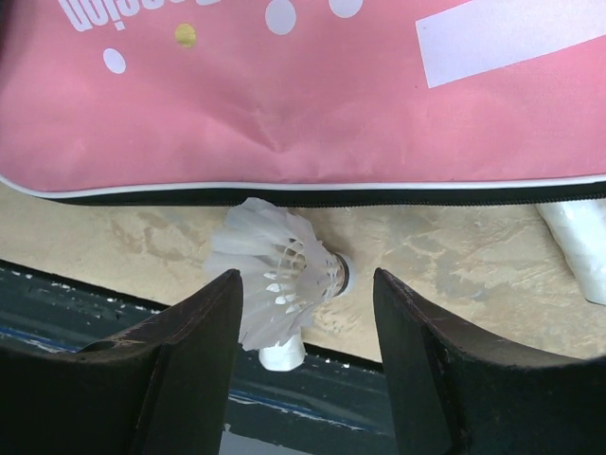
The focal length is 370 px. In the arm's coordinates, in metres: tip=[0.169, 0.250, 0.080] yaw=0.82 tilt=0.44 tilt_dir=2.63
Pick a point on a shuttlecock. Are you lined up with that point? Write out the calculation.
Shuttlecock: at (291, 275)
Going straight down, the gripper lands at: (311, 258)
Offset right in the image ≈ -0.009 m
Offset up in the image ≈ -0.007 m
Image right, in the arm's axes = (cos(yaw), sin(yaw)) = (cos(0.82), sin(0.82)) = (0.682, 0.731)
Image up, in the arm's axes = (-sin(yaw), cos(yaw)) = (-0.731, 0.682)
Move = offset right × image right + offset up × image up = -0.009 × (0.682, 0.731) + (-0.007) × (-0.731, 0.682) = (-0.001, -0.011) m
Target = tip + move = (0.169, 0.250) + (-0.001, -0.011) = (0.168, 0.239) m
Length of the move = √((-0.001)² + (-0.011)²) = 0.011 m
Lined up (within 0.02 m)? 0.011 < 0.02, so yes
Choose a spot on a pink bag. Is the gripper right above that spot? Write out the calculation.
Pink bag: at (327, 101)
Going straight down, the gripper lands at: (311, 258)
Offset right in the image ≈ 0.004 m
Offset up in the image ≈ 0.063 m
Image right, in the arm's axes = (cos(yaw), sin(yaw)) = (cos(0.82), sin(0.82)) = (0.682, 0.731)
Image up, in the arm's axes = (-sin(yaw), cos(yaw)) = (-0.731, 0.682)
Move = offset right × image right + offset up × image up = 0.004 × (0.682, 0.731) + 0.063 × (-0.731, 0.682) = (-0.043, 0.046) m
Target = tip + move = (0.169, 0.250) + (-0.043, 0.046) = (0.126, 0.296) m
Length of the move = √((-0.043)² + 0.046²) = 0.063 m
Lined up (within 0.02 m)? 0.063 ≥ 0.02, so no
